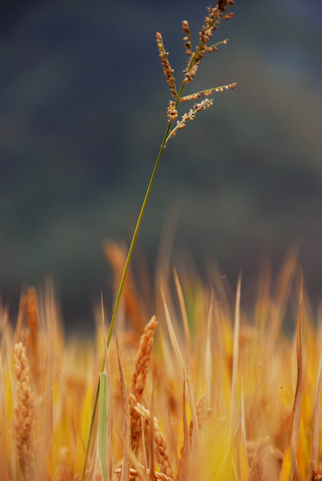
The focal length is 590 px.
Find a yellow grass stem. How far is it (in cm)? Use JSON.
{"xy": [171, 85], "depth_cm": 49.1}
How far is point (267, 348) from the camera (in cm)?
74.5
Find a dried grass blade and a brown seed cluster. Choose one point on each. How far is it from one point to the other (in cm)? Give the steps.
Dried grass blade: at (182, 365), depth: about 53.1 cm
Brown seed cluster: at (141, 379), depth: about 54.5 cm
Gap in the image plane: about 4.1 cm
Depth gap = 54.5 - 53.1 = 1.4 cm
Distance = sqrt(gap in the image plane^2 + depth gap^2) = sqrt(4.1^2 + 1.4^2) = 4.3 cm
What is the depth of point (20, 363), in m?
0.538
